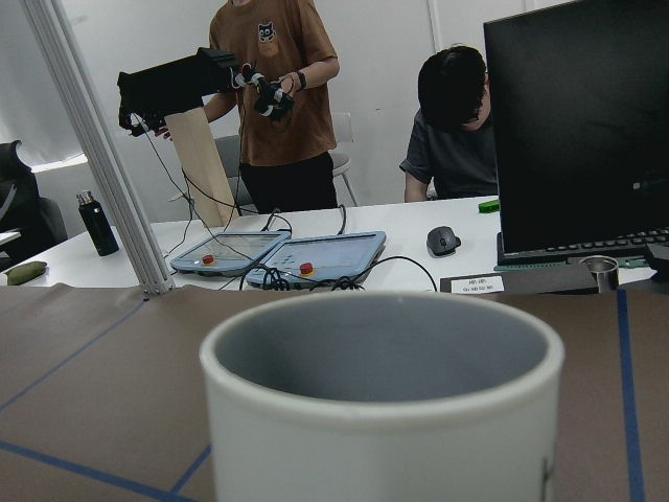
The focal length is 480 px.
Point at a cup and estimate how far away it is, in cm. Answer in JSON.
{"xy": [356, 396], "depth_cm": 15.7}
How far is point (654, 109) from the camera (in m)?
0.601
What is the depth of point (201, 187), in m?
1.636
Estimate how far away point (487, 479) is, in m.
0.093
